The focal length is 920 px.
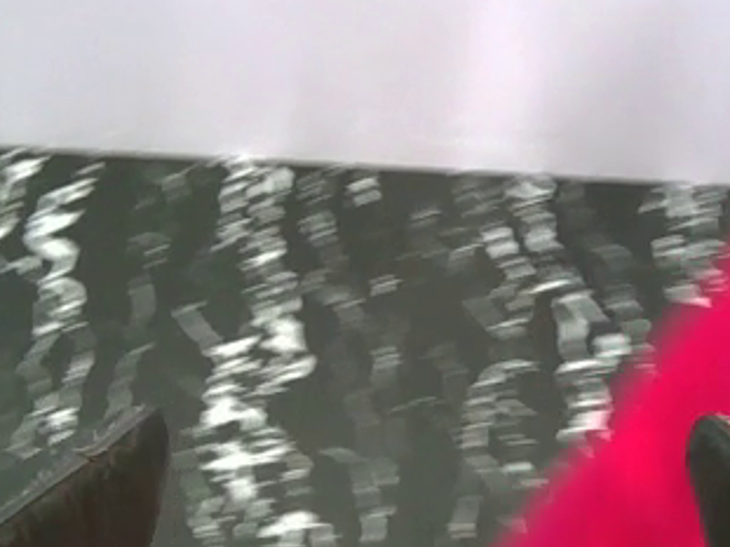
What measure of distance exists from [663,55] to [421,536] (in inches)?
15.89

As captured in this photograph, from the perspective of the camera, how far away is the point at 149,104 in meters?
0.667

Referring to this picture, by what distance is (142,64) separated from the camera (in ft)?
2.112

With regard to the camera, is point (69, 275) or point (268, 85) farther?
point (268, 85)

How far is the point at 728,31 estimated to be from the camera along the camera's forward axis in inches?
26.01

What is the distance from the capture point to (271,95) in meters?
0.670

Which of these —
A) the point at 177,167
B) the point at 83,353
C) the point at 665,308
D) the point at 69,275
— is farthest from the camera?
the point at 177,167

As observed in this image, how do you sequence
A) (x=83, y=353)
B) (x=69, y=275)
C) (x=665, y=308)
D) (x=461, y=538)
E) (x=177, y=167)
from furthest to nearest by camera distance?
(x=177, y=167)
(x=665, y=308)
(x=69, y=275)
(x=83, y=353)
(x=461, y=538)

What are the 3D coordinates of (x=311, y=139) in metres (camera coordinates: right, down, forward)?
(-0.039, -0.100, 0.700)

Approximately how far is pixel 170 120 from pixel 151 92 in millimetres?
26

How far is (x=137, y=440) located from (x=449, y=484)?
15.58 inches

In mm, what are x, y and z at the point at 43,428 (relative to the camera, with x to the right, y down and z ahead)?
(-175, 85, 512)

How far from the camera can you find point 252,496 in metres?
0.495

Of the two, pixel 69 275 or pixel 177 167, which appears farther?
pixel 177 167

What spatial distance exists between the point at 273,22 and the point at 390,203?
153mm

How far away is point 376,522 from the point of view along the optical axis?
1.608ft

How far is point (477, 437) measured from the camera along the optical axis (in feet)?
1.769

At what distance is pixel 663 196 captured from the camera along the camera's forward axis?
29.19 inches

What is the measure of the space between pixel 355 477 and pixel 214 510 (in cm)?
7.9

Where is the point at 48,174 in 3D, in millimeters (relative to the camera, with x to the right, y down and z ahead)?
(-221, -68, 665)

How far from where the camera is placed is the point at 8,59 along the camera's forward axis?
63.3cm

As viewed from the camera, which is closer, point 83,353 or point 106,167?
point 83,353

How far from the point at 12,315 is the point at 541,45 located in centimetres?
39.8
